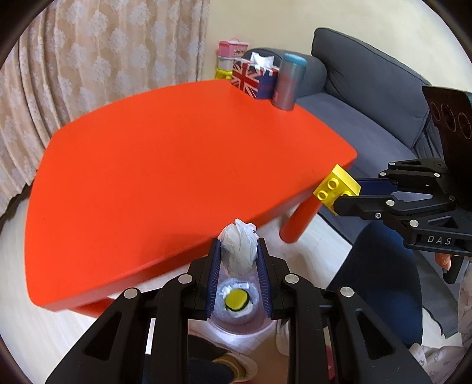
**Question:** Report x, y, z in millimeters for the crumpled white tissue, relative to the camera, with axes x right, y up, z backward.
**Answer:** [1, -32, -109]

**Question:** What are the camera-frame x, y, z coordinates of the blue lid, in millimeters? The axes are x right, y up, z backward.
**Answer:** [139, 343, -329]

